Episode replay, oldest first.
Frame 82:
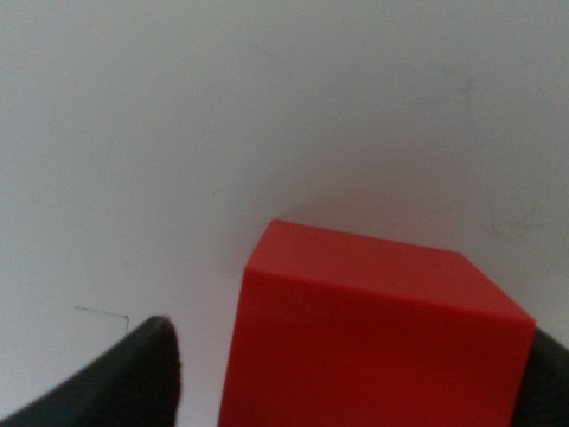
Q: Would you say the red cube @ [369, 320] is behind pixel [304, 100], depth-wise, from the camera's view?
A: No
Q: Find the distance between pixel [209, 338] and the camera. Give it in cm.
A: ~15.0 centimetres
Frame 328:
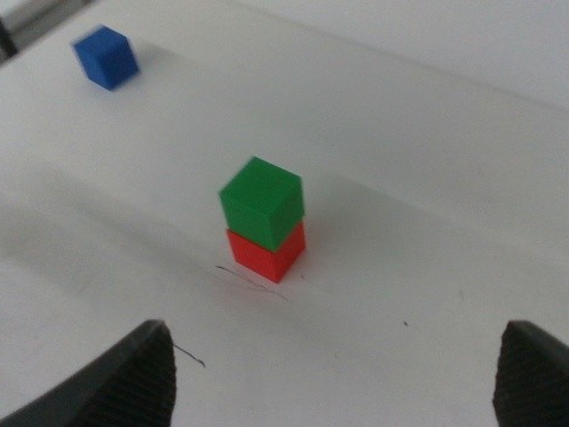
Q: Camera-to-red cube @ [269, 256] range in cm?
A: ~45.6 centimetres
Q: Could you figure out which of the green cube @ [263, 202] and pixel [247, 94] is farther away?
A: Pixel [247, 94]
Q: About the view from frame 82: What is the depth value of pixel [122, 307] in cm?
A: ~15.1 centimetres
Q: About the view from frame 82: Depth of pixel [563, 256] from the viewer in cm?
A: ~14.0 centimetres
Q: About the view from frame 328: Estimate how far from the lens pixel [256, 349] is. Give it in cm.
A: ~46.2 centimetres
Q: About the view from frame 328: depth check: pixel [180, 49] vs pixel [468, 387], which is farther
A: Pixel [180, 49]
